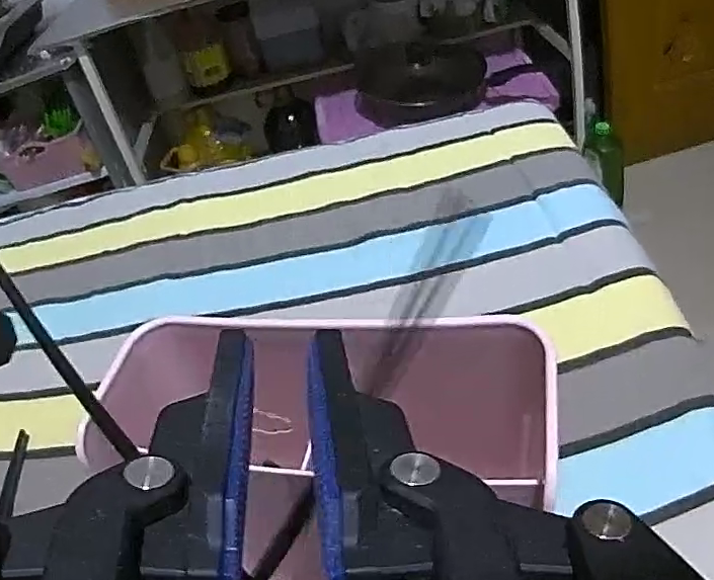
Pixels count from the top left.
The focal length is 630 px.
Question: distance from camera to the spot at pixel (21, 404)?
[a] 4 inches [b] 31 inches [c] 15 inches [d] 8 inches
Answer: c

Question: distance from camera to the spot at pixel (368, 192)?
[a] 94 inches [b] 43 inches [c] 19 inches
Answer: c

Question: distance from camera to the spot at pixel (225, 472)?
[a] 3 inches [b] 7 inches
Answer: a

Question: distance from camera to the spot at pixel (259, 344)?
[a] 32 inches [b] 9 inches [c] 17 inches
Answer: b

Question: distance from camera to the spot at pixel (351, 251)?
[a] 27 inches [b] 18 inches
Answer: b

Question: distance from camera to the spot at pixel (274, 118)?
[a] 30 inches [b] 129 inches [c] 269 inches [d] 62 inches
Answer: d

